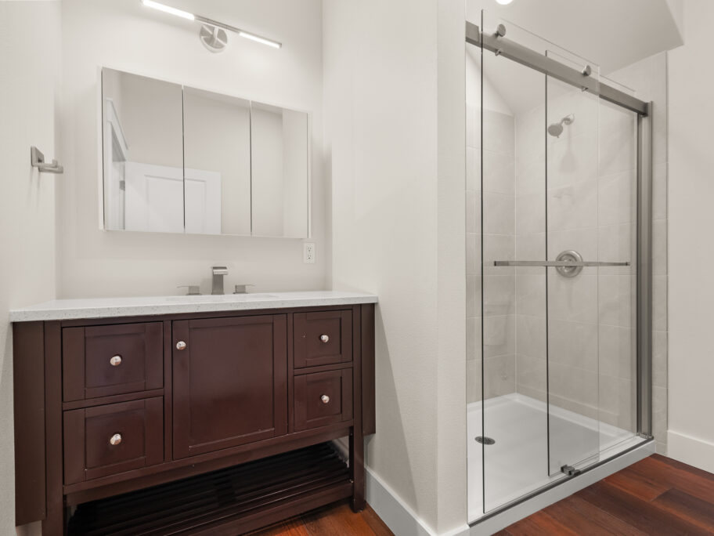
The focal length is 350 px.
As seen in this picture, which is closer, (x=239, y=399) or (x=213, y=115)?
(x=239, y=399)

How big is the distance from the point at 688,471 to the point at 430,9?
2.30 m

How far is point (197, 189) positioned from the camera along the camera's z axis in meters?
1.63

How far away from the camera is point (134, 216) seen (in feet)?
4.99

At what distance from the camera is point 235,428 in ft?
3.99

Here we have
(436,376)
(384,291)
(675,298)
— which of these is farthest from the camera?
(675,298)

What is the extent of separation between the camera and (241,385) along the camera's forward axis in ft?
4.02

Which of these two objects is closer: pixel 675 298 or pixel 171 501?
pixel 171 501

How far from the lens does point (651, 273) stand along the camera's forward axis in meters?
1.89

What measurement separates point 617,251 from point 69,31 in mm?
2714

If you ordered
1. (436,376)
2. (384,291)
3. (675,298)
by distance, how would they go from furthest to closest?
(675,298), (384,291), (436,376)

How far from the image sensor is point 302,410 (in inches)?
52.5

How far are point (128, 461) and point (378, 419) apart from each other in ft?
2.91

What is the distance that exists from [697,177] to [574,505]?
1.61 metres

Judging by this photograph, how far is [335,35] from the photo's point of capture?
1.86 meters

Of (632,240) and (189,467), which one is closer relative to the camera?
(189,467)

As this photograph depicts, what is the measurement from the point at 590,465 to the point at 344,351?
126cm

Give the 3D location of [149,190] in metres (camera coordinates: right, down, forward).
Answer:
(-0.92, -0.34, 1.55)

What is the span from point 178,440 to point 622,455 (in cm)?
198

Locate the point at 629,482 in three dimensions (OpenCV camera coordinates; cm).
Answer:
(122, 96, 160)

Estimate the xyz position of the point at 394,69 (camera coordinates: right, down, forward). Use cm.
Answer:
(15, -77, 137)

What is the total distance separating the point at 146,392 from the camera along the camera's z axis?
109 centimetres

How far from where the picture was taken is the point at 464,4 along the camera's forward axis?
122 cm
